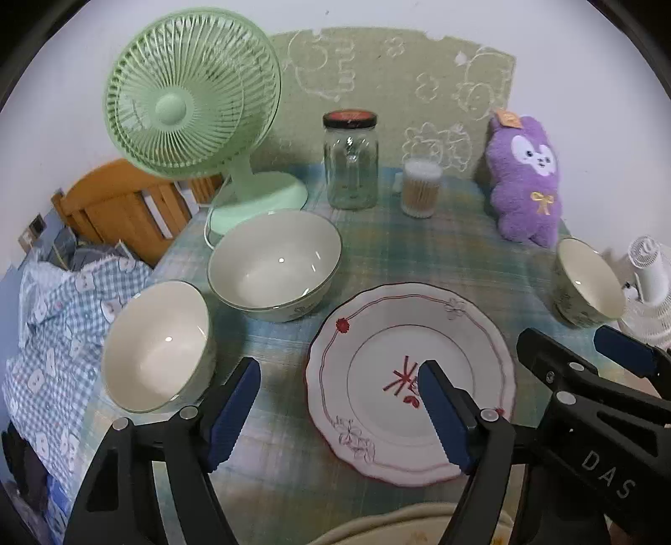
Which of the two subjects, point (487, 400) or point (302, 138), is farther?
point (302, 138)

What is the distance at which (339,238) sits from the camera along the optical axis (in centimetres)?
22.5

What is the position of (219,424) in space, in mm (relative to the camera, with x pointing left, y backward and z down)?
(38, -68, 42)

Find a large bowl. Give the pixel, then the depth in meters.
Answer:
[275,264], 0.267 meters

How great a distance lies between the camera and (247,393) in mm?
95

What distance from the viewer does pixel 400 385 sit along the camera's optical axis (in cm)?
20.6

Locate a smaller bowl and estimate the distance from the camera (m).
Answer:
(157, 346), 0.207 m

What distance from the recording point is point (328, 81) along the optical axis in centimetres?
31.7

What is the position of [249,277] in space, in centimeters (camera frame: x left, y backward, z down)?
(9.2, -25.6, -1.6)

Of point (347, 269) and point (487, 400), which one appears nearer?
point (487, 400)

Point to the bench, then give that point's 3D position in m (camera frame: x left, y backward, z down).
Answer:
[420, 260], at (-0.099, -0.302, -0.039)

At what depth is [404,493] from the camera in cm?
15.3

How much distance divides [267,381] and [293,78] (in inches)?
17.67

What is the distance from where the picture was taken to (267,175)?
0.41m

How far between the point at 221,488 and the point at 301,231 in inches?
10.20

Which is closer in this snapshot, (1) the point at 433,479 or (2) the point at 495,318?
(1) the point at 433,479

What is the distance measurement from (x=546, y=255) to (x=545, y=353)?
331mm

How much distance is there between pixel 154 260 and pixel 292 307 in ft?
2.67

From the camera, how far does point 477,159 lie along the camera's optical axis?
0.37 metres

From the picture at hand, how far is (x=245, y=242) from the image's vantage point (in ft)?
0.83
